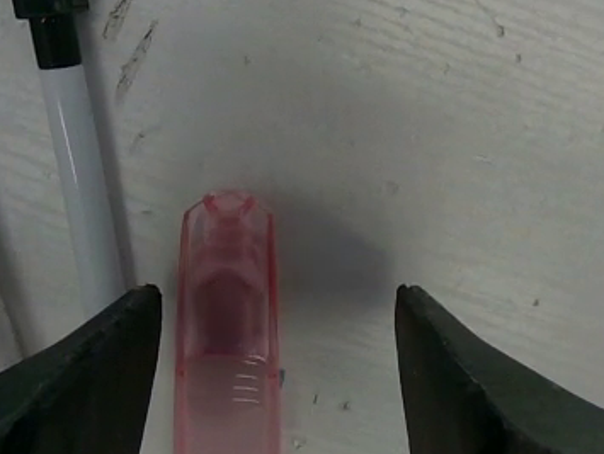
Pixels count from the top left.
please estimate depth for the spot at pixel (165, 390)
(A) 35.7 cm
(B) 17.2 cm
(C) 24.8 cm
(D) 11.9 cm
(B) 17.2 cm
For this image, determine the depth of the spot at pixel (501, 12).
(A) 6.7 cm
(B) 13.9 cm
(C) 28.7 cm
(B) 13.9 cm
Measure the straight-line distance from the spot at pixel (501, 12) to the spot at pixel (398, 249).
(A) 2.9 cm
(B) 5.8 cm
(B) 5.8 cm
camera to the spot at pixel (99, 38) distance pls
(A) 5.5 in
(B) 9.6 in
(A) 5.5 in
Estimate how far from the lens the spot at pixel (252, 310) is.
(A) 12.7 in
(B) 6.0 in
(B) 6.0 in
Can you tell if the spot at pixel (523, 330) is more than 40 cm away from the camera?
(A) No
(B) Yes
(A) No
